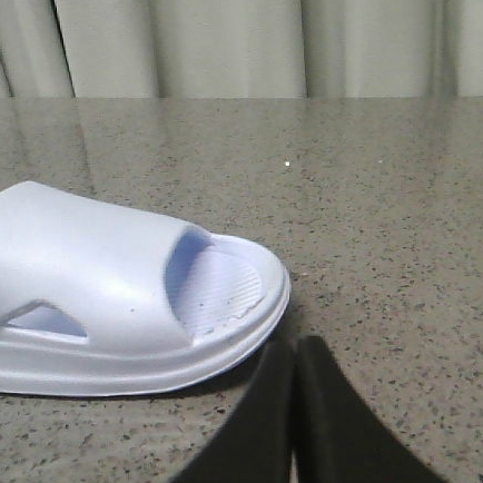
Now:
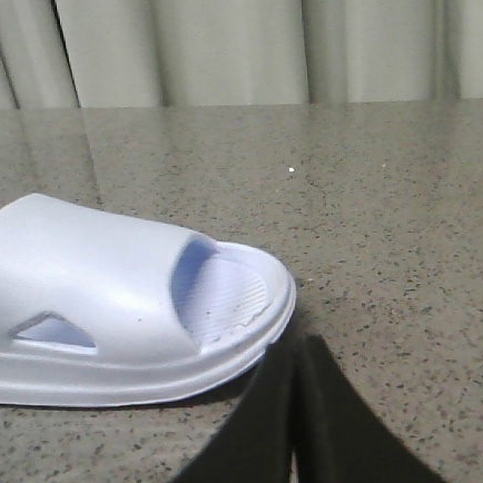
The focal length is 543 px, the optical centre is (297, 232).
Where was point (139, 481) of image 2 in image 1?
[128, 471]
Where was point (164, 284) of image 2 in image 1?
[157, 275]
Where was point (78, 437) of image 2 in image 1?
[66, 427]
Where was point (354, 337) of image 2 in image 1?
[347, 332]
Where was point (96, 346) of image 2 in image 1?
[87, 336]
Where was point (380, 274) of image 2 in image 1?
[374, 270]
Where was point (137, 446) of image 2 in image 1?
[126, 437]
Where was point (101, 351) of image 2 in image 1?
[93, 340]
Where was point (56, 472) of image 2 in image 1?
[43, 461]
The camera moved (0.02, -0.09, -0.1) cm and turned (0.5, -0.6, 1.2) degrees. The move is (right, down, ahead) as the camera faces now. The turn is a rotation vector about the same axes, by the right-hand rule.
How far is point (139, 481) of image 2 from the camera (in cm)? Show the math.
Match in image 1: (128, 471)
Lens distortion: small
Without the rotation = (128, 471) rotated by (-0.5, 0.6, -1.2) degrees = (139, 479)
Parallax in y = 479 - 481 = -2 px, too small to triangulate
Depth by eye ≈ 18.0 cm
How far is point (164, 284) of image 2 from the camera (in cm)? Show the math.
Match in image 1: (157, 275)
Lens distortion: small
Without the rotation = (157, 275) rotated by (-0.5, 0.6, -1.2) degrees = (164, 283)
Parallax in y = 283 - 284 = -1 px, too small to triangulate
Depth by eye ≈ 21.0 cm
